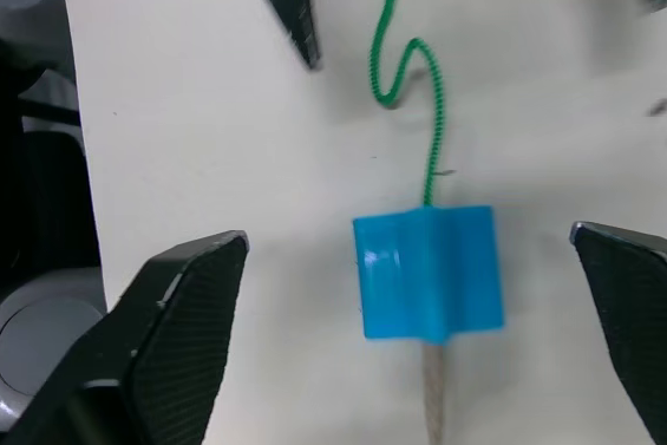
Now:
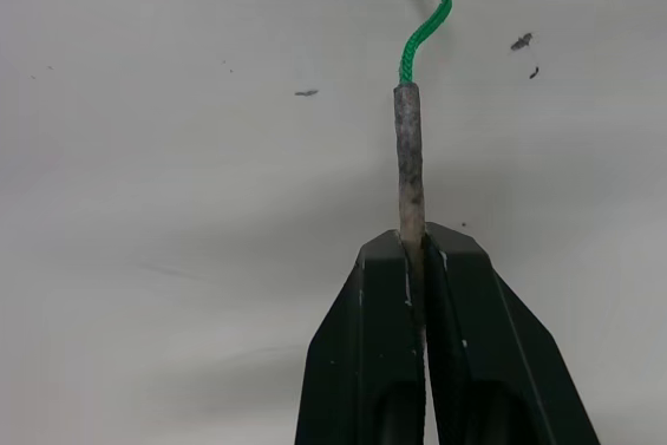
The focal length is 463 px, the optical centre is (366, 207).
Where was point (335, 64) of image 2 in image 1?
[461, 149]
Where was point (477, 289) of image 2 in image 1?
on the gripper
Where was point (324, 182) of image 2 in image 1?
hidden
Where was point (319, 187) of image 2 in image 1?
hidden
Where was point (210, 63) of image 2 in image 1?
[343, 155]
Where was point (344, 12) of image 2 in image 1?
[466, 98]
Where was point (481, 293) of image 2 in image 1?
on the gripper
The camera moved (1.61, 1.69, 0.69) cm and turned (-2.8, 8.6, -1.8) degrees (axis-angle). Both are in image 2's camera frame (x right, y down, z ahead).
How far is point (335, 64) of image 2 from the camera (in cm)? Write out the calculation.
Match in image 1: (461, 149)
Lens distortion: small
With the camera's turn undone = (461, 149) rotated by (2.8, -8.6, 1.8) degrees = (393, 129)
Shift in y = 129 - 64 = 65 px
Pixels from centre = 129 - 207 = -78 px
Depth = (focal length * move down - pixels from centre * move ahead) / shift = (463 * 1.69 - (-78) * 0.69) / 65 = (782.47 - (-53.82)) / 65 = 836.29 / 65 = 12.9 cm
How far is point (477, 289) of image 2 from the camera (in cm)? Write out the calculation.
Match in image 1: it moves with the camera, so can't triangulate
Estimated depth ~ 7.1 cm
